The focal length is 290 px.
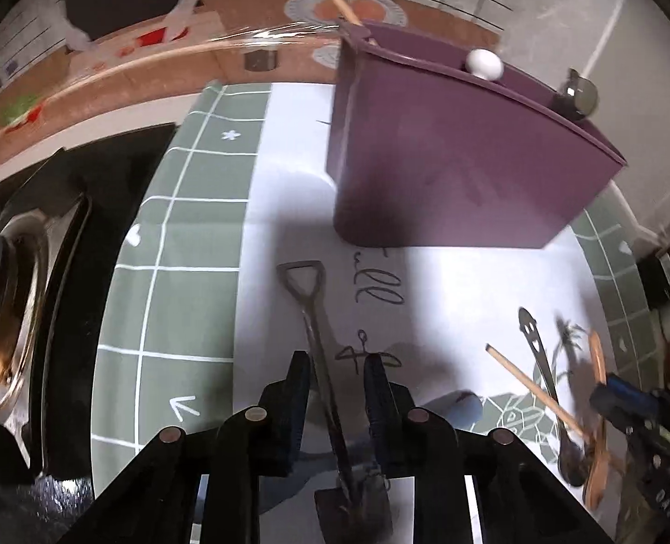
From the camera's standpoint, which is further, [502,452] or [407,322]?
[407,322]

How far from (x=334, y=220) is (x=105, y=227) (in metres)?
0.153

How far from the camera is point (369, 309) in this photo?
14.5 cm

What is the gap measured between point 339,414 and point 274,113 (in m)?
0.232

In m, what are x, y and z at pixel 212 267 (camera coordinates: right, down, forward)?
(-0.065, -0.003, 0.143)

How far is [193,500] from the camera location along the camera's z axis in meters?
0.053

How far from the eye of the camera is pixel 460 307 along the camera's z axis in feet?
0.502

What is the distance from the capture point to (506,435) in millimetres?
60

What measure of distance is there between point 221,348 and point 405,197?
0.113 m

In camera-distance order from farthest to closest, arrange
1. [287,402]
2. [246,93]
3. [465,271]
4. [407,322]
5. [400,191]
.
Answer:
[246,93], [465,271], [407,322], [400,191], [287,402]

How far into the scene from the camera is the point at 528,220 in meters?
0.151

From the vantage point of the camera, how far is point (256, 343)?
0.129 meters

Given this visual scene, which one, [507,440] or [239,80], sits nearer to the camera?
[507,440]

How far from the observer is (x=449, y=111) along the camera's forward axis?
0.280ft

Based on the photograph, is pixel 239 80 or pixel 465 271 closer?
pixel 465 271

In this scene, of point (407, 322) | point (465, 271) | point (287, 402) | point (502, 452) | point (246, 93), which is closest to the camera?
point (502, 452)

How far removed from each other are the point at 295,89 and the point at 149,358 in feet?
0.853

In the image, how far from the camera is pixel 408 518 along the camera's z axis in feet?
0.307

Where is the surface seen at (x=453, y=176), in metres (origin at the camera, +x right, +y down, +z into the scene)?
(0.053, -0.044, 0.116)

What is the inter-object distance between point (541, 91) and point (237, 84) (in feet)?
0.905

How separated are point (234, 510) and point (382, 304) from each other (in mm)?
121

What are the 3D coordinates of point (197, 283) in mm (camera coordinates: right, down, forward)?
(-72, 6, 137)

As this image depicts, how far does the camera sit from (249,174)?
0.583 feet
